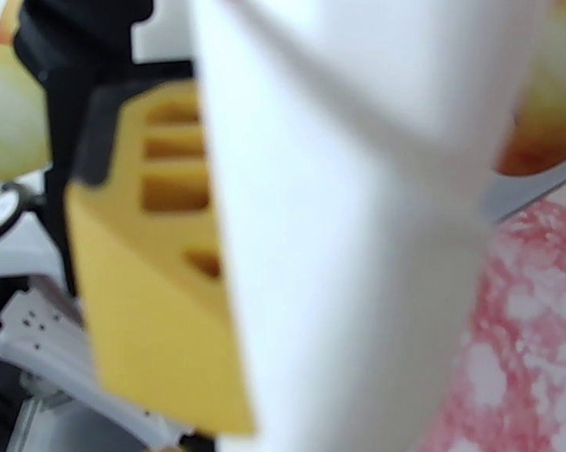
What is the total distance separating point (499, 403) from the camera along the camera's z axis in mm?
453

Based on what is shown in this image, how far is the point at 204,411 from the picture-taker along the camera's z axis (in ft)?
0.20

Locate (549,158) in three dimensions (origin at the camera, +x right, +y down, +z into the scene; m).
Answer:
(0.400, -0.098, 0.694)

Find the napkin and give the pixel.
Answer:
(354, 155)

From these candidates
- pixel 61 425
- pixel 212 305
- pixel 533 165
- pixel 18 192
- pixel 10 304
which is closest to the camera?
pixel 212 305

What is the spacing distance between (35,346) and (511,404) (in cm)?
43.5

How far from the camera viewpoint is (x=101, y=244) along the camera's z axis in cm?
6.4

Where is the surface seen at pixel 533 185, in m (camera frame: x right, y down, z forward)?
(0.381, -0.060, 0.715)

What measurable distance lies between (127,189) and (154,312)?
0.02 metres

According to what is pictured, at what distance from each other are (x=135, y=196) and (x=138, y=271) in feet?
0.04

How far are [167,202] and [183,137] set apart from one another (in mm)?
14

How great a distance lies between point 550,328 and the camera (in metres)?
0.48

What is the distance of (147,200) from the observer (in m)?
0.07

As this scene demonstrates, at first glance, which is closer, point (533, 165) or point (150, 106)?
point (150, 106)

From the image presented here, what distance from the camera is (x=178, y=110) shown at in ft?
0.30

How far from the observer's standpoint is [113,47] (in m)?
0.18

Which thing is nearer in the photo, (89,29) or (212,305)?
(212,305)

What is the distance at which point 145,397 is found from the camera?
6.8 centimetres
